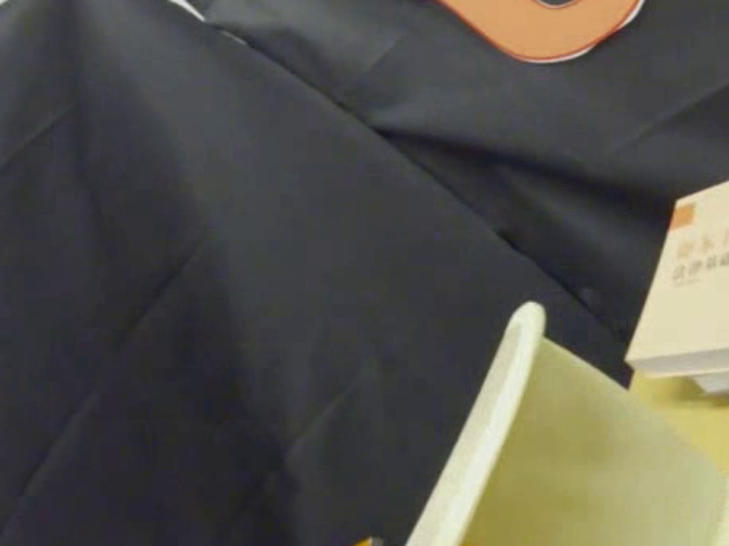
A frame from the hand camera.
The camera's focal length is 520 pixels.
Which one is farther, camera-wise: the surface at (712, 122) or the surface at (60, 359)?
the surface at (60, 359)
How far off is the surface at (675, 277) from whoever took this picture (m)?
0.504 m
0.35 m: is the surface at (138, 407) farther than that from the camera? Answer yes or no.
yes
